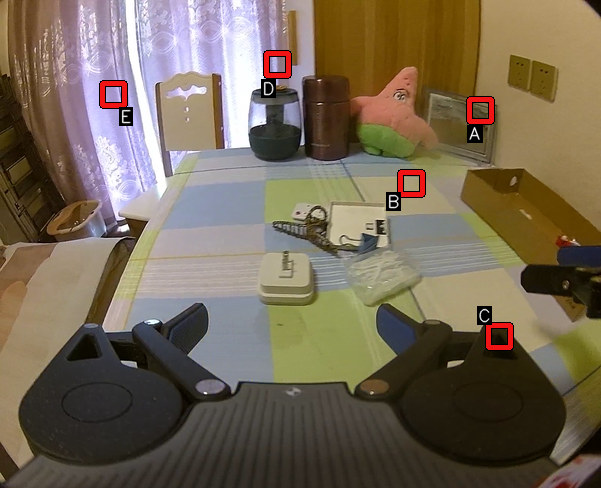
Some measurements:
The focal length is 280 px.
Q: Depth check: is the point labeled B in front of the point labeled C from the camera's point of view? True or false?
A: false
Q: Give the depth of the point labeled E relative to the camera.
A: ~119.0 cm
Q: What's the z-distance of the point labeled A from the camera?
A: ~57.4 cm
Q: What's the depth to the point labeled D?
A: ~127.8 cm
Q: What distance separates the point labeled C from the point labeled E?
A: ~176.8 cm
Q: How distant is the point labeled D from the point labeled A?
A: ~107.8 cm
